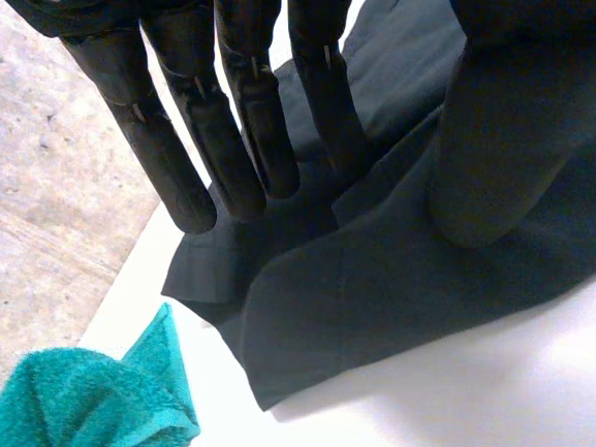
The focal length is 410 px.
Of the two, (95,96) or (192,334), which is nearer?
(192,334)

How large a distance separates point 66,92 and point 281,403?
529 millimetres

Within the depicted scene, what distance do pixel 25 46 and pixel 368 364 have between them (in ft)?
1.912

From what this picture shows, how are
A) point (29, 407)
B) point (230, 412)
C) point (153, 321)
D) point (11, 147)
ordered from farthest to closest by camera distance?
point (11, 147), point (153, 321), point (29, 407), point (230, 412)

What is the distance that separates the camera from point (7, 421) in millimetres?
215

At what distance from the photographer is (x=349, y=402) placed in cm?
14.3

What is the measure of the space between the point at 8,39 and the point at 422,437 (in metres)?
0.617

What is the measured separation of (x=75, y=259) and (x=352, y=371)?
45.3 cm

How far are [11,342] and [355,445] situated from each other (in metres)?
0.452

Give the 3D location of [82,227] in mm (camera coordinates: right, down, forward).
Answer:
(-269, 5, 509)

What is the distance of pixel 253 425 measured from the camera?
0.554 ft

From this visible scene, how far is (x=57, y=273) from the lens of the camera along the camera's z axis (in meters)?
0.481

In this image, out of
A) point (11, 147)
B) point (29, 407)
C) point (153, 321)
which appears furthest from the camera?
point (11, 147)

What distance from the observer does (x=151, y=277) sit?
39.7 cm

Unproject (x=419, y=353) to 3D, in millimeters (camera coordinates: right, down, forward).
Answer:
(41, 44, 135)

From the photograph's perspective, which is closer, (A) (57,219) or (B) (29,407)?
(B) (29,407)

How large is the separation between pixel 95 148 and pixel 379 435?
1.754 ft

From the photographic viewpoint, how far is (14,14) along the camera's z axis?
513 millimetres

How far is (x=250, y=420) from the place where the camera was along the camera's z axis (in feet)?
0.566

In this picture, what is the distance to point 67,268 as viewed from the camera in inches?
19.25

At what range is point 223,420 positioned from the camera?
184mm

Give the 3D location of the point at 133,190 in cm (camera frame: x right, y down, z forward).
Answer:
(-22.5, -4.5, 56.2)

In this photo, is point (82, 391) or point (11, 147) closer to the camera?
point (82, 391)
